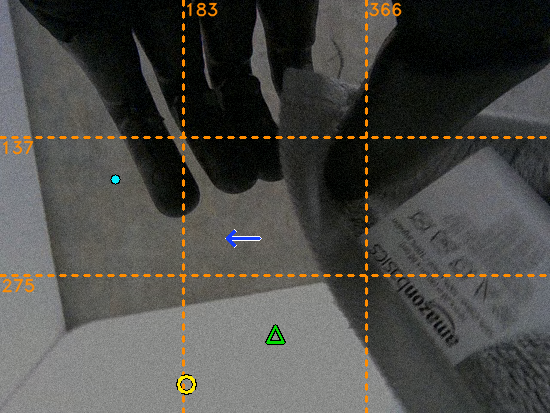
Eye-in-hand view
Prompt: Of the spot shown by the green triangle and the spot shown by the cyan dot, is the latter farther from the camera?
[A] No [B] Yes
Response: [B] Yes

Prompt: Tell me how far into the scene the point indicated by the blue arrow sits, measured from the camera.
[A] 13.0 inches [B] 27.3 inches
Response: [B] 27.3 inches

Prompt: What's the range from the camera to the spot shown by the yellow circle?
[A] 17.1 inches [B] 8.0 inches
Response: [A] 17.1 inches

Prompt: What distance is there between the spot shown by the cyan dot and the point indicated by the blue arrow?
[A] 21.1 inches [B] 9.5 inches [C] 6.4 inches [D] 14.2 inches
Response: [B] 9.5 inches

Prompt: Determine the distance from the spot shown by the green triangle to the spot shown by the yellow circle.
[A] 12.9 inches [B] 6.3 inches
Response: [B] 6.3 inches

